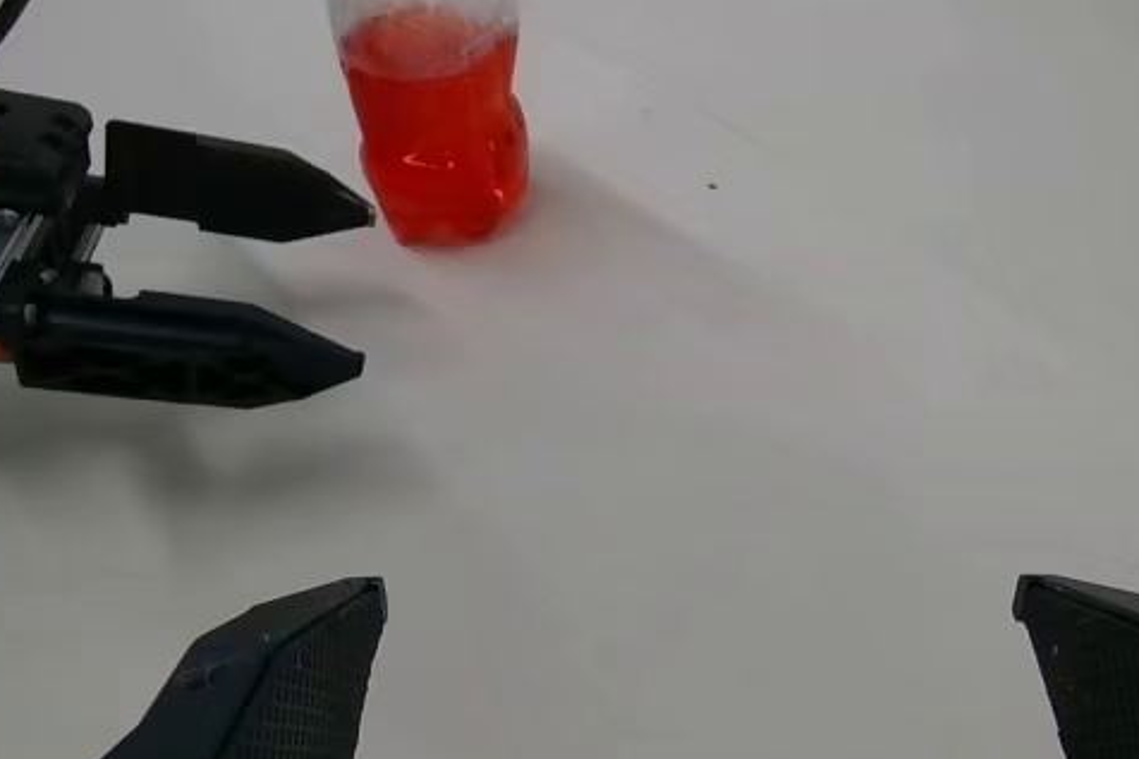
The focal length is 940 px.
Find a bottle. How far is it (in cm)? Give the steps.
Position in the image: (422, 10)
Opposite edges: (352, 95), (510, 86)
Span in the image = sqrt((510 - 352)^2 + (95 - 86)^2) = 158 px
Real span: about 5.3 cm
Distance = focal length * real span / span in the image = 940 * 5.3 / 158 = 31.5 cm
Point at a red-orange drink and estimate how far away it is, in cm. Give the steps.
Position in the image: (429, 73)
Opposite edges: (425, 8), (450, 243)
Span in the image = sqrt((450 - 425)^2 + (243 - 8)^2) = 236 px
Real span: about 7.7 cm
Distance = focal length * real span / span in the image = 940 * 7.7 / 236 = 30.7 cm
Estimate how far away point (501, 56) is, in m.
0.313
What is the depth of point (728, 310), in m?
0.314
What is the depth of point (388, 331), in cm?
31.4
